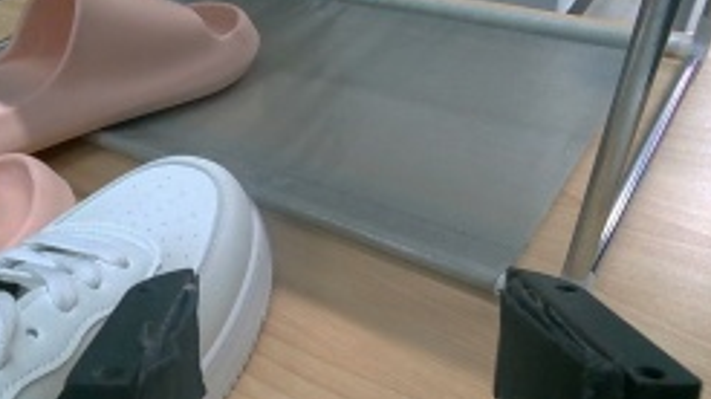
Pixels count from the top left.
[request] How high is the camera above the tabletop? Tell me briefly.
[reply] The lens's height over the tabletop is 21.3 cm.
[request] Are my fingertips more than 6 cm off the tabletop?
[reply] Yes.
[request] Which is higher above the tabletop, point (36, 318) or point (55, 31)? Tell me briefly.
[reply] The one that's higher is point (36, 318).
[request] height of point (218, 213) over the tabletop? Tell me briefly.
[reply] Point (218, 213) is 5.4 cm above the tabletop.
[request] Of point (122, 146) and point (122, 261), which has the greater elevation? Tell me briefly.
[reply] Of point (122, 146) and point (122, 261), point (122, 261) is higher.
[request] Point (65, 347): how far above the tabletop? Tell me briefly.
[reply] Point (65, 347) is 8.0 cm above the tabletop.
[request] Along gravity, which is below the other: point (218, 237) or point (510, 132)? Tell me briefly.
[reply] The one that's lower is point (510, 132).
